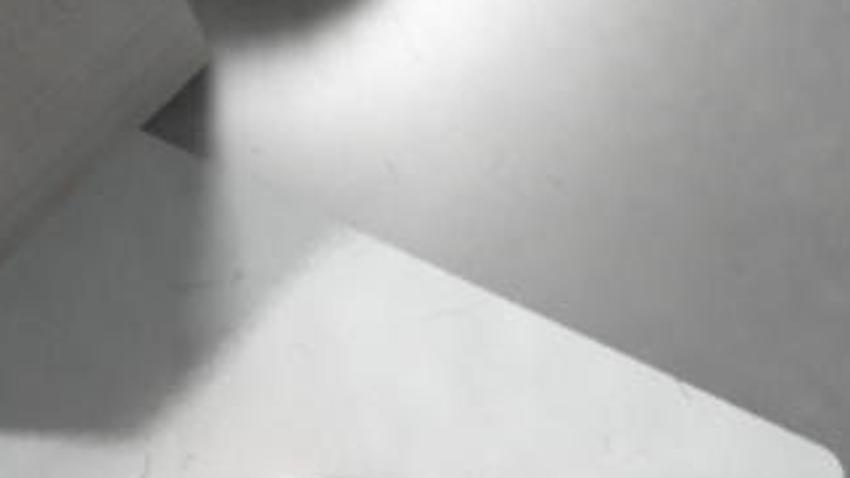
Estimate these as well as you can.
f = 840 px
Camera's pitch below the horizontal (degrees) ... 75
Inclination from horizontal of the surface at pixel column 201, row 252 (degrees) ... 0
